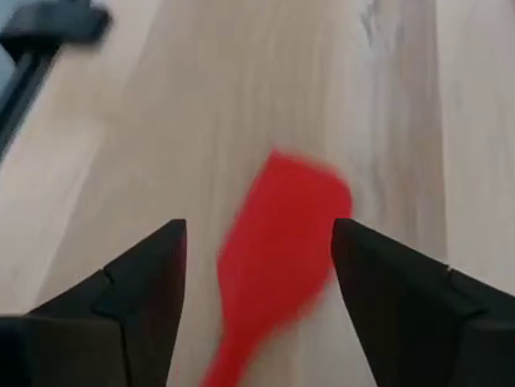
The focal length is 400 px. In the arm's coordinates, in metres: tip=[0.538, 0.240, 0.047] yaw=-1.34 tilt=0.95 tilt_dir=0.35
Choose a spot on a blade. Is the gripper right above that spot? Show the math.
Blade: at (286, 238)
Going straight down, the gripper lands at: (266, 272)
Offset right in the picture ≈ 0.008 m
Offset up in the picture ≈ 0.012 m
Picture right, in the arm's axes = (cos(yaw), sin(yaw)) = (cos(-1.34), sin(-1.34)) = (0.229, -0.973)
Picture up, in the arm's axes = (-sin(yaw), cos(yaw)) = (0.973, 0.229)
Move = offset right × picture right + offset up × picture up = 0.008 × (0.229, -0.973) + 0.012 × (0.973, 0.229) = (0.014, -0.005) m
New position = tip + move = (0.538, 0.240) + (0.014, -0.005) = (0.552, 0.235) m
Length of the move = √(0.014² + (-0.005)²) = 0.015 m
Lined up (within 0.02 m)? 0.015 < 0.02, so yes
